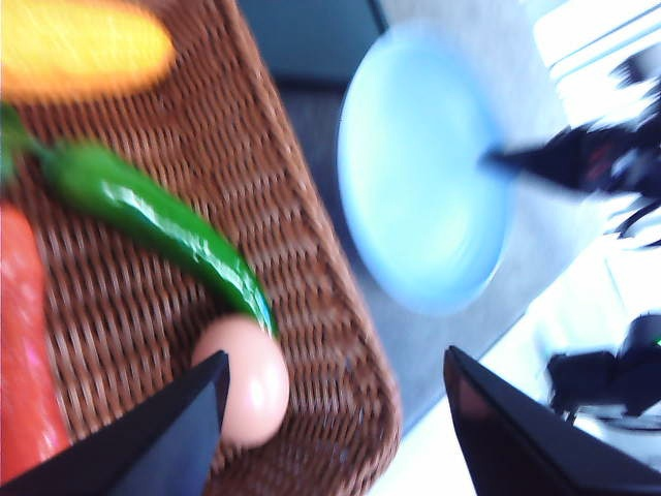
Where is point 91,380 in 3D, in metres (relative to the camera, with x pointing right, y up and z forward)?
(-0.110, -0.058, 0.206)

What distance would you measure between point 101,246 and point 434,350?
0.27m

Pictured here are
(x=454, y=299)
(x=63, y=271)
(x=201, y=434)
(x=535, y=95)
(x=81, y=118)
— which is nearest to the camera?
(x=201, y=434)

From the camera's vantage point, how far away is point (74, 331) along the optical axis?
0.20 m

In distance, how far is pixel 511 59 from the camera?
74.1 centimetres

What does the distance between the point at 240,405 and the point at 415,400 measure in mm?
186

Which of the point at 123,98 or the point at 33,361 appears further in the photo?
the point at 123,98

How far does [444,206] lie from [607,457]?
34.0 centimetres

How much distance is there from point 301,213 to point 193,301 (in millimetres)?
73

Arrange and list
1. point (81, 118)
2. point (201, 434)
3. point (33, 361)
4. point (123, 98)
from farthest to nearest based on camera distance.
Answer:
point (123, 98) → point (81, 118) → point (33, 361) → point (201, 434)

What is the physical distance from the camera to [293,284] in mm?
259

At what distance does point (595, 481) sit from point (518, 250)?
1.726 ft

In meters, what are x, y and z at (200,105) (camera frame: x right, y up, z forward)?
(-0.079, 0.079, 0.262)

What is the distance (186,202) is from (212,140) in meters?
0.04

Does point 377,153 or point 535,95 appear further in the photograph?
point 535,95

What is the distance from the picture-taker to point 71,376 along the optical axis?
199 mm

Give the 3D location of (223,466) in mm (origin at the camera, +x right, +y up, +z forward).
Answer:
(-61, -112, 241)

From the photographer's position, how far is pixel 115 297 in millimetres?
220

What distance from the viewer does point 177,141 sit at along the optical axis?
0.874 ft

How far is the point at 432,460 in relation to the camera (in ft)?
1.16

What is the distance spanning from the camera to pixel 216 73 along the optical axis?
0.26m

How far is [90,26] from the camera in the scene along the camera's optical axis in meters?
0.20
